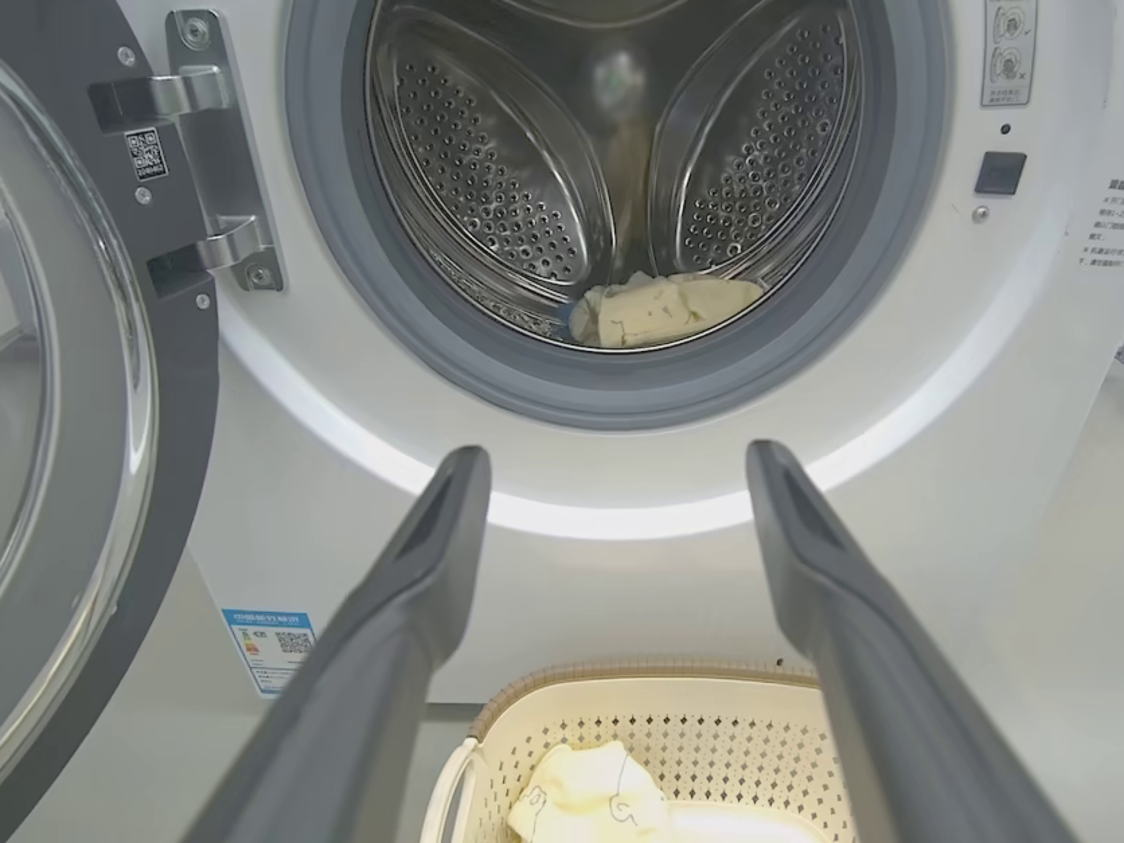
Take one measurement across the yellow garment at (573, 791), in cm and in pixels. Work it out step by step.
True span: about 10.1 cm
Endpoints: (523, 791), (660, 791)
Span in pixels = 660 - 523 = 137 px
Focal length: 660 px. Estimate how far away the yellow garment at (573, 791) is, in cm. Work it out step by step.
Distance = focal length * true span / span in pixels = 660 * 10.1 / 137 = 48.7 cm
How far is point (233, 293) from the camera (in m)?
0.397
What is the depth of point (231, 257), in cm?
36.0
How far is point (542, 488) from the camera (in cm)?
43.9
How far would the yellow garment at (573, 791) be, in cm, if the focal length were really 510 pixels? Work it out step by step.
Distance = focal length * true span / span in pixels = 510 * 10.1 / 137 = 37.6 cm
